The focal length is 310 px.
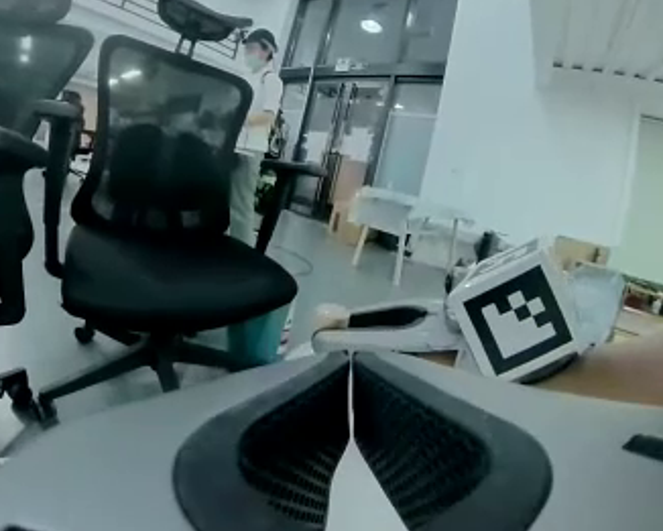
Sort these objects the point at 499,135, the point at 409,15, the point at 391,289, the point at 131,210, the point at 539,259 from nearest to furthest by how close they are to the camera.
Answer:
the point at 539,259 → the point at 131,210 → the point at 391,289 → the point at 499,135 → the point at 409,15

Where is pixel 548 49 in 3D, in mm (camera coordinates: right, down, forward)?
(2004, -1910, 1993)

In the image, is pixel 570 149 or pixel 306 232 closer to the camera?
pixel 570 149

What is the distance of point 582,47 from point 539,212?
5.984 feet

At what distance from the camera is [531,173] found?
2983 millimetres

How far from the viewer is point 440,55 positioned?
11.789ft

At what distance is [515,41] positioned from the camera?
8.951ft

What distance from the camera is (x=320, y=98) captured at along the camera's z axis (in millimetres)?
4814

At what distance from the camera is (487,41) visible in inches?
114.78

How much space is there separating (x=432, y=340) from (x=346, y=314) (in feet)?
0.315

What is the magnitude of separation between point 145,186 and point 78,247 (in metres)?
0.313

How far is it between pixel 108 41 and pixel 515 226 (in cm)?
377.8

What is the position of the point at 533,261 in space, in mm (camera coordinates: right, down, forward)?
(124, 1, 169)

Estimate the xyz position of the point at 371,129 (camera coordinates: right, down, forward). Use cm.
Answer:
(60.4, -208.4, 436.7)

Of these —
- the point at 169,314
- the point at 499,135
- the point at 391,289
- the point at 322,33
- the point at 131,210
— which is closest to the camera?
the point at 169,314

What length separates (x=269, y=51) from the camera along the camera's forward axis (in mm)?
1609

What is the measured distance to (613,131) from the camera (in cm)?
236.4

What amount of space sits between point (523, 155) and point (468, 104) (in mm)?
930

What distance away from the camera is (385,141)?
4.291m

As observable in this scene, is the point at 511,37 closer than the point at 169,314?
No

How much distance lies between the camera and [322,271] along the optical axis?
2.671 m

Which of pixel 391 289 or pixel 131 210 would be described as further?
pixel 391 289

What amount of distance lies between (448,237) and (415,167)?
4.256 feet
